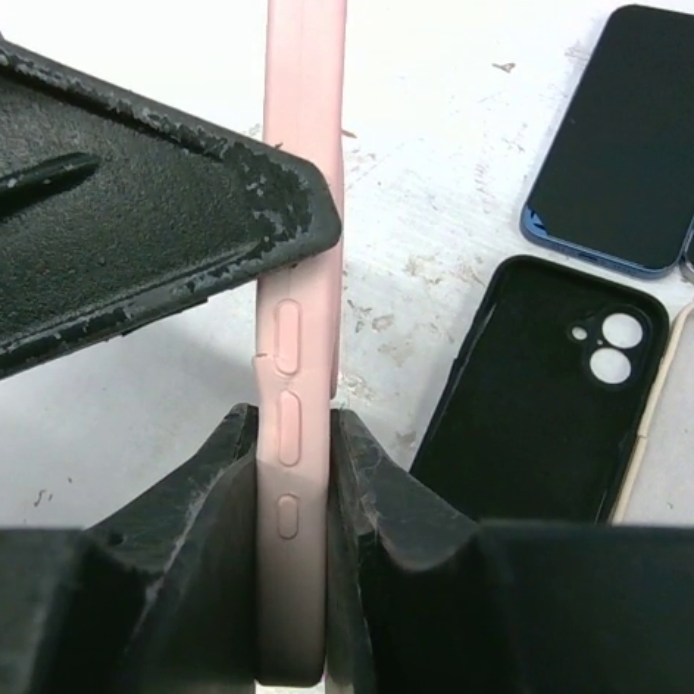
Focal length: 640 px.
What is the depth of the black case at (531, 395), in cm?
25.5
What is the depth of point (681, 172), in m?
0.29
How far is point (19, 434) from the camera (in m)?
0.31
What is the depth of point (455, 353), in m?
0.29
